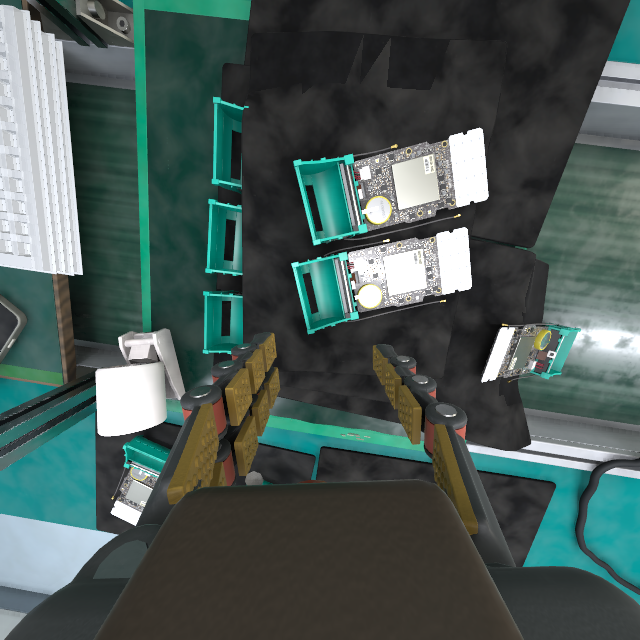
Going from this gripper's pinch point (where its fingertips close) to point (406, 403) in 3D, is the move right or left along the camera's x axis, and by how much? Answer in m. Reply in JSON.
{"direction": "right", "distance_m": 0.035}

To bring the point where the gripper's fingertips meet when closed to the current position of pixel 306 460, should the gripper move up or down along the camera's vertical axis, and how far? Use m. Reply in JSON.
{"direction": "down", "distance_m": 0.168}

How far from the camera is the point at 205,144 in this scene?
0.883ft

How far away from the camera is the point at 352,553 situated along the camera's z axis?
22 millimetres

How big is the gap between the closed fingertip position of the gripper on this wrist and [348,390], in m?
0.158

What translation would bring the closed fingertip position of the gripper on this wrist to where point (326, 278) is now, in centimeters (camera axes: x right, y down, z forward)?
(0.3, -7.5, 9.6)

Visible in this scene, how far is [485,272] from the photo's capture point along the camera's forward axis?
0.904 feet

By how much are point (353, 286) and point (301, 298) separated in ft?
0.178

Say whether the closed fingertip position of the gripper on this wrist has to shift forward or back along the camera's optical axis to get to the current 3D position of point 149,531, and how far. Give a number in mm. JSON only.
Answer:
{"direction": "back", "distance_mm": 117}

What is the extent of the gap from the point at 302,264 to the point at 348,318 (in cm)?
7.0

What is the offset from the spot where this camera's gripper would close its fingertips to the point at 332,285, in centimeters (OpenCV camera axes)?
(0.9, -6.8, 9.4)

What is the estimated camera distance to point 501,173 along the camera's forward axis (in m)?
0.254

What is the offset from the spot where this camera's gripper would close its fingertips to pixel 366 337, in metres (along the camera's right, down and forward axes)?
(0.049, -0.013, 0.120)

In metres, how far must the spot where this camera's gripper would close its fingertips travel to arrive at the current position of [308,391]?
0.166

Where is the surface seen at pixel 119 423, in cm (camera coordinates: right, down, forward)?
(-19.7, 10.2, 25.2)

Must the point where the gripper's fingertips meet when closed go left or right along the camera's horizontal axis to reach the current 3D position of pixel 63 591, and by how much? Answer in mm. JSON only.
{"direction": "left", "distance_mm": 42}

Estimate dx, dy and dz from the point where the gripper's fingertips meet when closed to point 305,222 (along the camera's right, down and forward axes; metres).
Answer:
(-0.018, -0.130, 0.089)

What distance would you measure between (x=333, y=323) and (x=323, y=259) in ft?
0.204

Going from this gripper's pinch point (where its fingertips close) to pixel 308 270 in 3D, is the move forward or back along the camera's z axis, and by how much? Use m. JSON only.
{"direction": "forward", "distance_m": 0.094}

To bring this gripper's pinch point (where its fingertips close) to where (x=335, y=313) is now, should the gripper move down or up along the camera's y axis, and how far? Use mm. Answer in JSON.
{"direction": "up", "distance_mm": 40}
